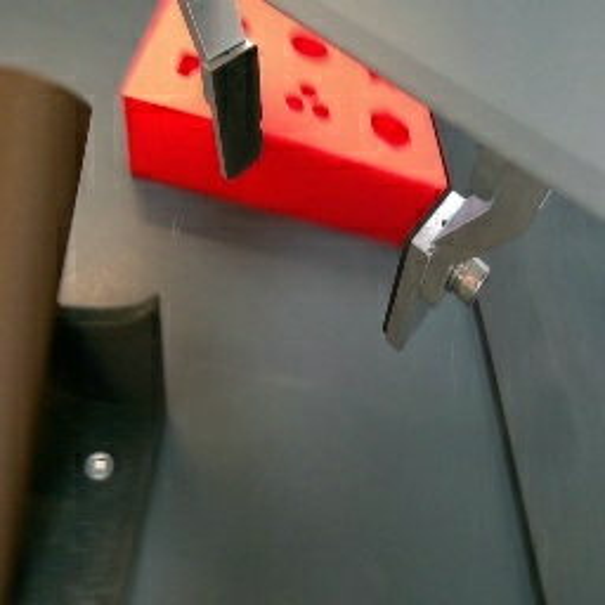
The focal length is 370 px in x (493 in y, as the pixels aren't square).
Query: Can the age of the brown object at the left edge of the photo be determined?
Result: The photo does not show how old the brown object is, so I cannot tell.
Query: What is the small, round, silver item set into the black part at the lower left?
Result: A screw or bolt head.
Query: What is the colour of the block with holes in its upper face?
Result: The block with holes is red.
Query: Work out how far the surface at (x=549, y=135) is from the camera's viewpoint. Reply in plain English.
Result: The camera sees the surface at (x=549, y=135) at a depth of 6.1 cm.
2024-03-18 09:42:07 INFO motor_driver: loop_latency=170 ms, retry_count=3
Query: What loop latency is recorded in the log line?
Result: The recorded loop latency is 170 ms.
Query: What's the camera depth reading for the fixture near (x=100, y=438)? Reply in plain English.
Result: The fixture near (x=100, y=438) sits 17.7 cm from the camera.
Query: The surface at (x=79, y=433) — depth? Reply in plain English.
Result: Looking through the camera, the surface at (x=79, y=433) is about 17.6 cm away.
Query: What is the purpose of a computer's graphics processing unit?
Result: A graphics processing unit performs many calculations in parallel, chiefly to render images and video.
